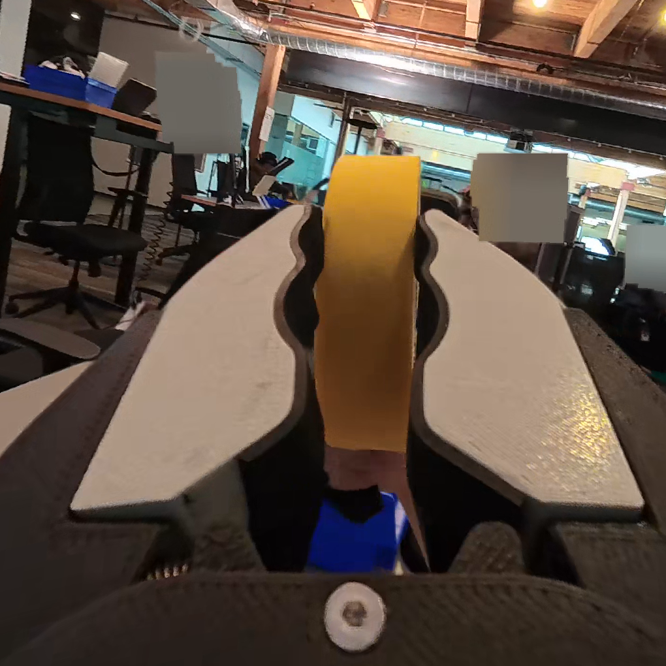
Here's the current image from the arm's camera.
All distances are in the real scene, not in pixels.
> So how far is point (622, 504) from point (284, 377)?
Straight line: 4.8 cm.
> Could you estimate how far point (145, 260) is from the camera?
479.7 cm from the camera.
> Please compute the straight-line distance between point (608, 298) and point (145, 260).
Estimated: 402.0 cm.
> How far is point (608, 298) from where the picture was taken?
It's roughly 421.0 cm from the lens.
> Could you check if point (622, 504) is closer to the camera than 4 cm?
no
> Which one is more in the foreground, point (284, 377) or point (598, 539)?
Closer: point (598, 539)
